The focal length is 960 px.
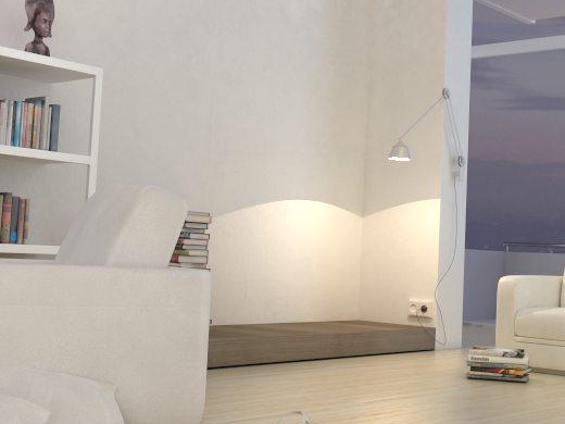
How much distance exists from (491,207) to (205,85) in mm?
7829

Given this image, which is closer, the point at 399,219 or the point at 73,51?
the point at 73,51

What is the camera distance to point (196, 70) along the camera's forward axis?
6129mm

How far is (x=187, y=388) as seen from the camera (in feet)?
9.81

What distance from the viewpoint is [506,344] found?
19.2 ft

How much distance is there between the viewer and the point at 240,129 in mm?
6424

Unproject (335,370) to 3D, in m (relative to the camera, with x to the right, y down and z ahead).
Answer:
(0.30, 0.89, 5.47)

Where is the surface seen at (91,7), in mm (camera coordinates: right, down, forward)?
(-1088, -1173, 5544)

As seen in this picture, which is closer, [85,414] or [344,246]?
[85,414]

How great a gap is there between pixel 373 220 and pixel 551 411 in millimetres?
3234

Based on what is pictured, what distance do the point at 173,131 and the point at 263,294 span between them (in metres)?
1.33

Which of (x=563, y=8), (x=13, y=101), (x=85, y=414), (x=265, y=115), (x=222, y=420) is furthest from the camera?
(x=563, y=8)

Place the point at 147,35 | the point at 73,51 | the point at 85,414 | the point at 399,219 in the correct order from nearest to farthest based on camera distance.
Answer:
the point at 85,414
the point at 73,51
the point at 147,35
the point at 399,219

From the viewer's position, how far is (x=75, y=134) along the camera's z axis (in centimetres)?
547

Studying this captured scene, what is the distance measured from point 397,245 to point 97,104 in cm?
290

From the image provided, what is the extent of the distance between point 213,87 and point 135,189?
318 centimetres

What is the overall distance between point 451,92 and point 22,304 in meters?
4.83

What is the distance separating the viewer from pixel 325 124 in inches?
278

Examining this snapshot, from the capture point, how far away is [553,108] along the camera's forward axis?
521 inches

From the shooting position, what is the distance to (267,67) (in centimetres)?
661

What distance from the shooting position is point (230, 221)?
6.36 metres

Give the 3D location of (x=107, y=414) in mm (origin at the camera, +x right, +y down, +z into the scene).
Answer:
(-493, 571, 2778)

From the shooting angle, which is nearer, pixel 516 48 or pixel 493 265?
pixel 516 48
